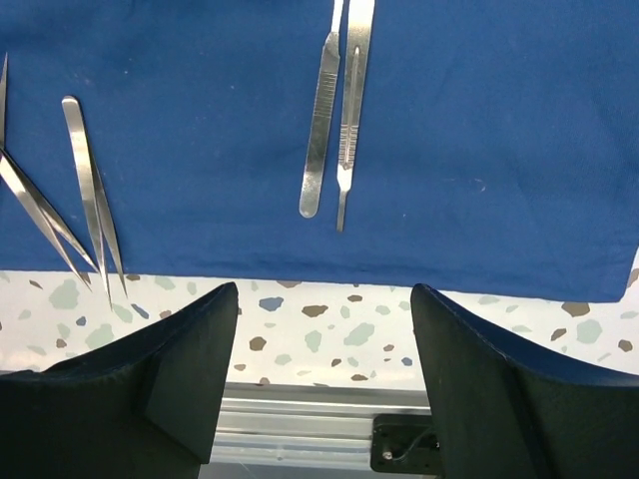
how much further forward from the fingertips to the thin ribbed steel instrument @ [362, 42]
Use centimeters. ~12.1 cm
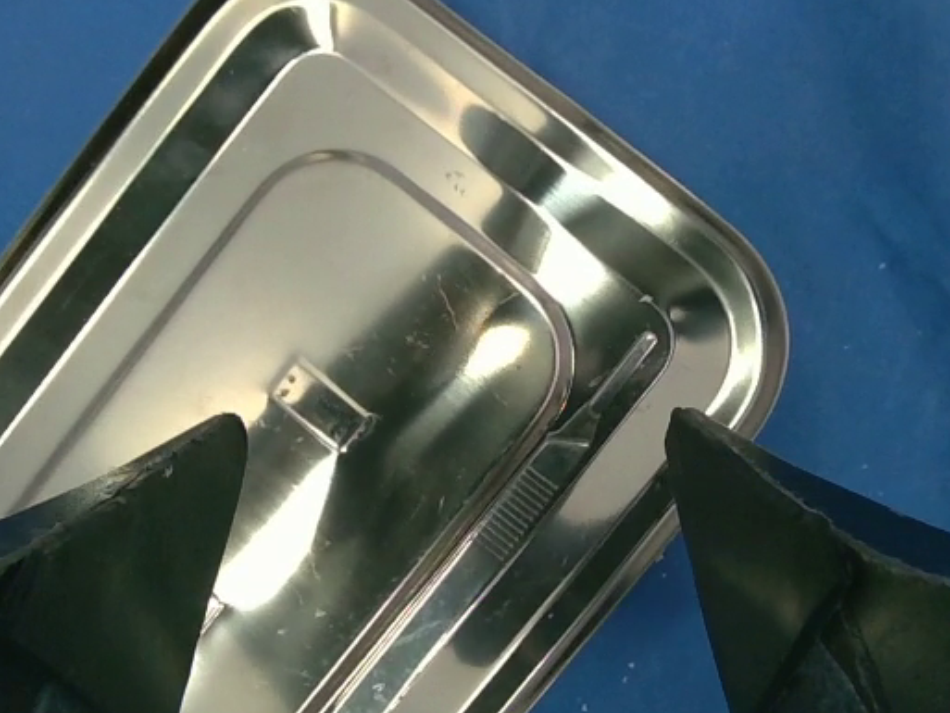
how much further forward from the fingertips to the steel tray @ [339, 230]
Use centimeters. ~5.0 cm
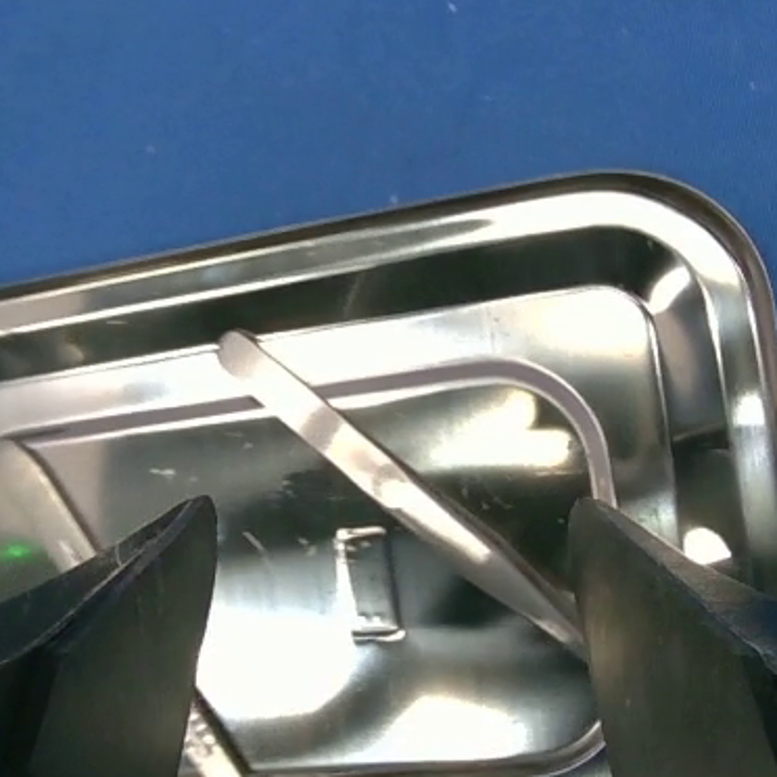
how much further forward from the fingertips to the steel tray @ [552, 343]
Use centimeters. ~4.7 cm
